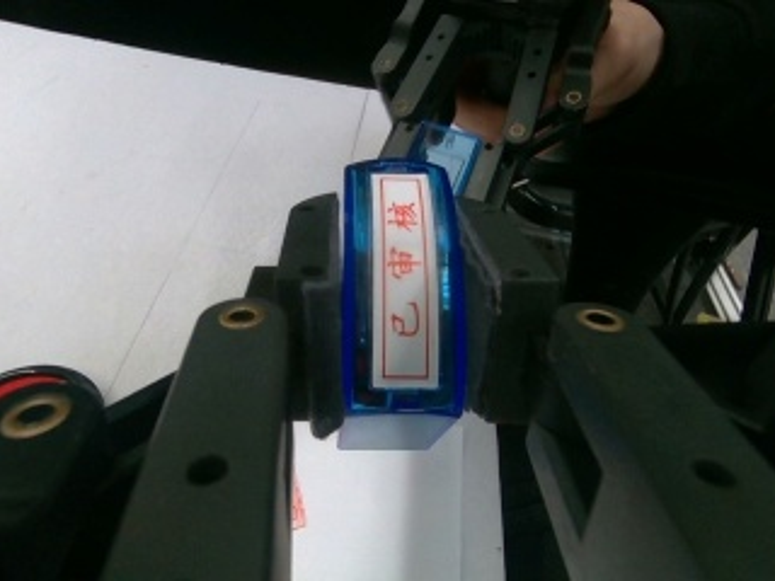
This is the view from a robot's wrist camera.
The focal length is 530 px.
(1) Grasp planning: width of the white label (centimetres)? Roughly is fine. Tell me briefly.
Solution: 1 cm, roughly.
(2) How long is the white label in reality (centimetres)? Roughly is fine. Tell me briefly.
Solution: 4 cm, roughly.
